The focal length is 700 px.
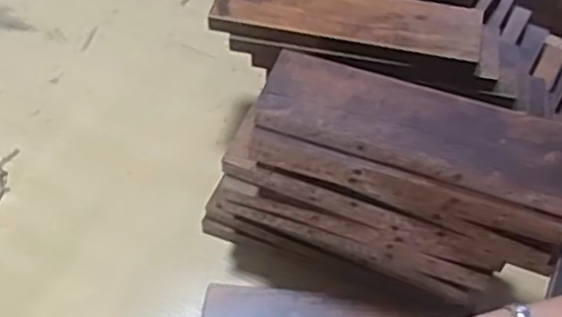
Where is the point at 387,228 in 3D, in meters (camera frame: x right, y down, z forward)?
(0.078, 0.051, 0.517)

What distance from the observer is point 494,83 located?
557 mm

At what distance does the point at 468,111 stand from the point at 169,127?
342mm

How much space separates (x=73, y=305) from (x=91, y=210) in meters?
0.098

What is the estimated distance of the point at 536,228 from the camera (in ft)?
1.483

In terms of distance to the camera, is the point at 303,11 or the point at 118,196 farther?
the point at 118,196

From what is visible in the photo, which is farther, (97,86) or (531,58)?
(97,86)

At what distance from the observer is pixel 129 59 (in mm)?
764

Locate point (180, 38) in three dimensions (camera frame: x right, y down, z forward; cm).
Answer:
(-11.4, -13.6, 78.4)

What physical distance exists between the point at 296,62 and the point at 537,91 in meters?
0.238

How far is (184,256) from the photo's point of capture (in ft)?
2.045

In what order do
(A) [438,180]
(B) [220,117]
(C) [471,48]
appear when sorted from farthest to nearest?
(B) [220,117], (C) [471,48], (A) [438,180]

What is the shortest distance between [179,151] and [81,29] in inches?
8.14

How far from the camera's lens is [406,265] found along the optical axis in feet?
1.802

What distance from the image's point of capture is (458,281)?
1.777 feet

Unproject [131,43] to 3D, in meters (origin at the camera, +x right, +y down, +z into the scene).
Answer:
(-0.167, -0.129, 0.776)

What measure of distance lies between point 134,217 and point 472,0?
36.0 cm

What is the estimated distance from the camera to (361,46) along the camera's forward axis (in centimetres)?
55.8

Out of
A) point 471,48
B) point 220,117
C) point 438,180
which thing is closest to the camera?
point 438,180

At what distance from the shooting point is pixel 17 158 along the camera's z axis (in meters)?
0.677

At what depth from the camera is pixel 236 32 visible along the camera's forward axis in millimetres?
570

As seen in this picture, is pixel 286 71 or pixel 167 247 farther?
pixel 167 247

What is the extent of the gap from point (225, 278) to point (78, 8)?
1.264 feet
